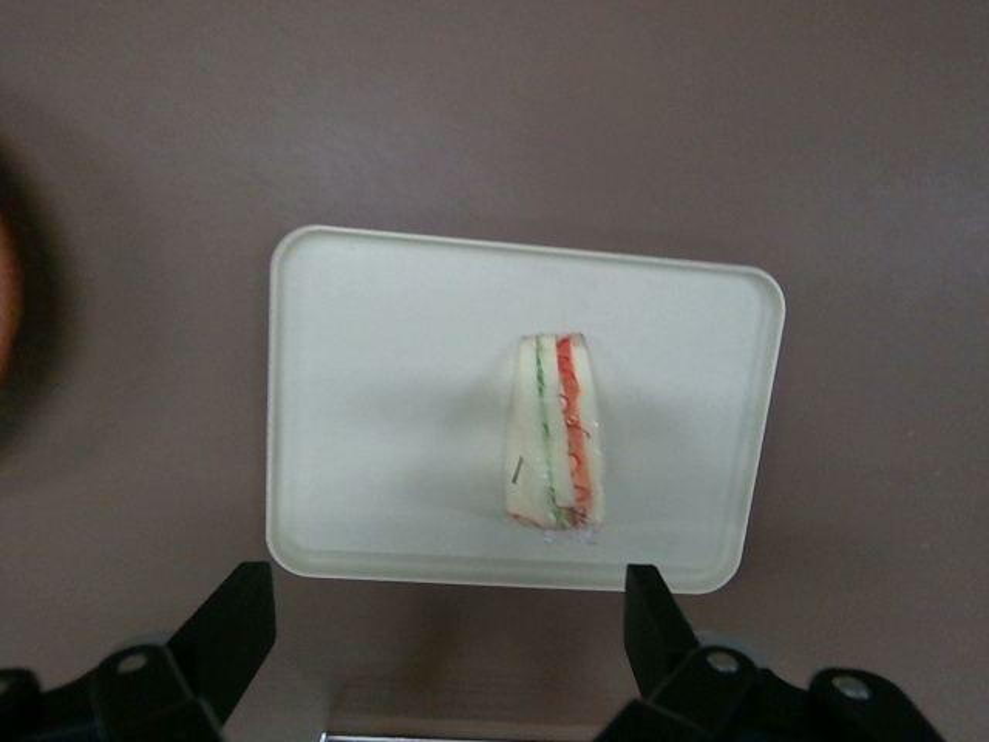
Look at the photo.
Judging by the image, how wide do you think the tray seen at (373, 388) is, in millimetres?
About 269mm
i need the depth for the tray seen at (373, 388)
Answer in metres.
About 0.448m
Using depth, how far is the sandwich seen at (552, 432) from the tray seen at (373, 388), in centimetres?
About 14.1cm
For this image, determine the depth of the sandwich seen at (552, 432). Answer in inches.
About 15.7in
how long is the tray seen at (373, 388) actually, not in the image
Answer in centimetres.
About 38.6cm
